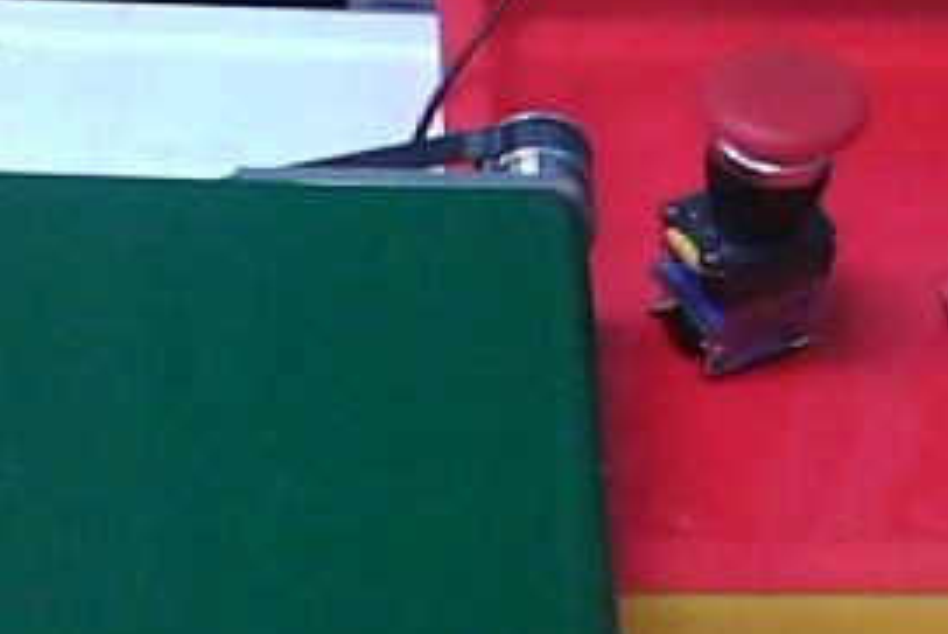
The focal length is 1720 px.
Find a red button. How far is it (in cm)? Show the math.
Position in the image: (781, 103)
Endpoints: (704, 106), (865, 106)
Size in the image = 865 - 704 = 161 px
Real size ≈ 3.5 cm
Depth = focal length * real size / size in the image = 1720 * 3.5 / 161 = 37.4 cm
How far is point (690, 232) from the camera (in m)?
0.408
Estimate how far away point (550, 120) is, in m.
0.389
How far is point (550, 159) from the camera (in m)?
0.381
